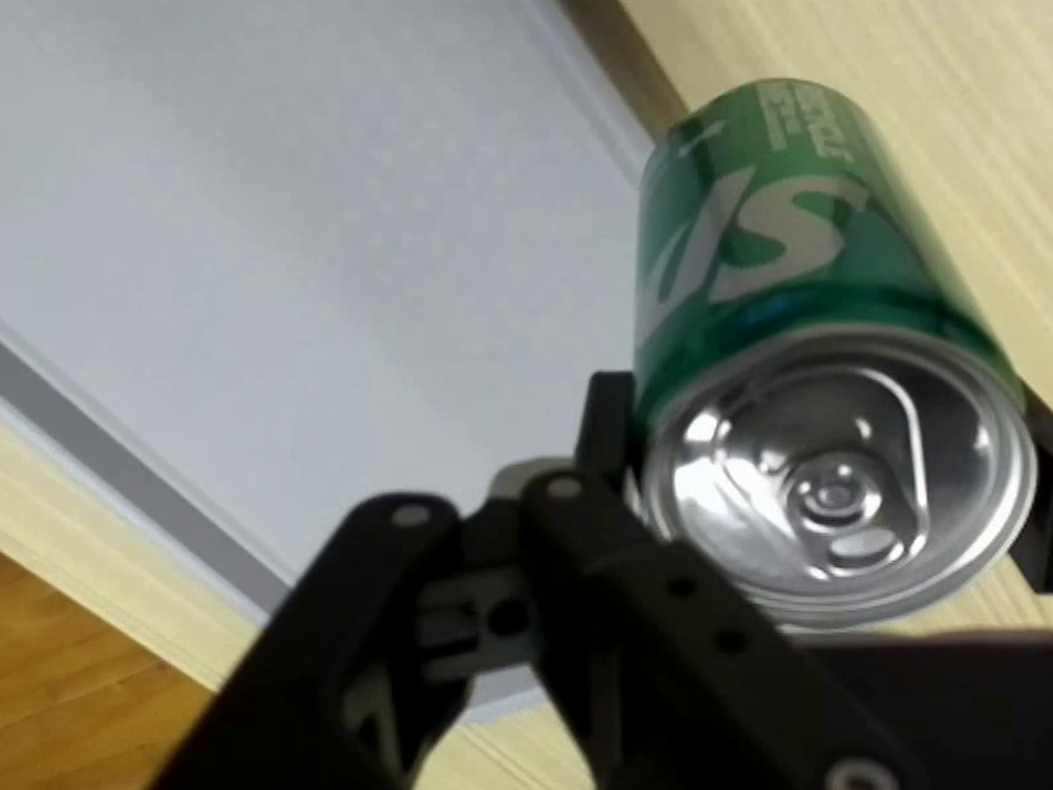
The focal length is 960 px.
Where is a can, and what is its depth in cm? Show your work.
Position in the image: (839, 448)
Opposite edges: (644, 455), (957, 274)
Size in pixels = √((957 − 644)² + (455 − 274)²) = 362 px
Actual size ≈ 5.4 cm
Depth = focal length × actual size / size in pixels = 960 × 5.4 / 362 = 14.3 cm
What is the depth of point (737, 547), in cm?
14.4
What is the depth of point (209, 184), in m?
0.350
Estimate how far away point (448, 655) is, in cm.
11.4
